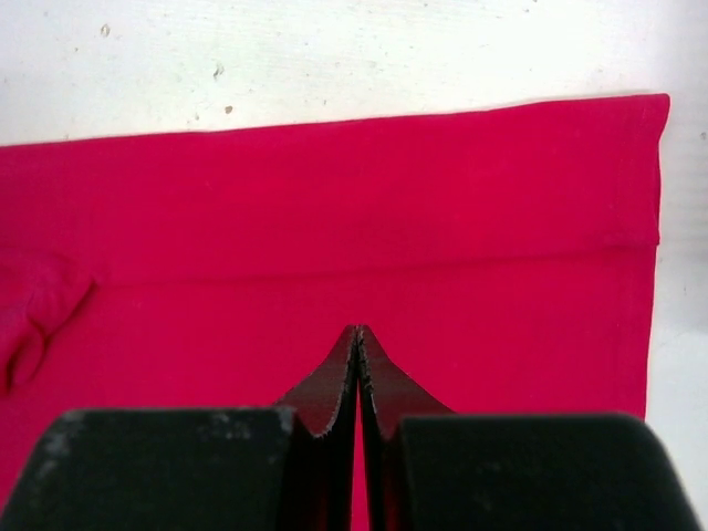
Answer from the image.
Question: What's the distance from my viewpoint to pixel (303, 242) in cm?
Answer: 31.1

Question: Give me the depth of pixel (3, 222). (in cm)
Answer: 33.1

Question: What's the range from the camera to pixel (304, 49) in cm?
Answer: 29.9

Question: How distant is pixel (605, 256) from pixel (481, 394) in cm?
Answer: 12.9

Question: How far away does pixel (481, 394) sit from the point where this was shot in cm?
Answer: 31.3

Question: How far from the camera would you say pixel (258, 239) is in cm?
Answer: 31.3

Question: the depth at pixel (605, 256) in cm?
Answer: 29.4

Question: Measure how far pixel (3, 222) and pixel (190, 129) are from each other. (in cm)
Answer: 16.6

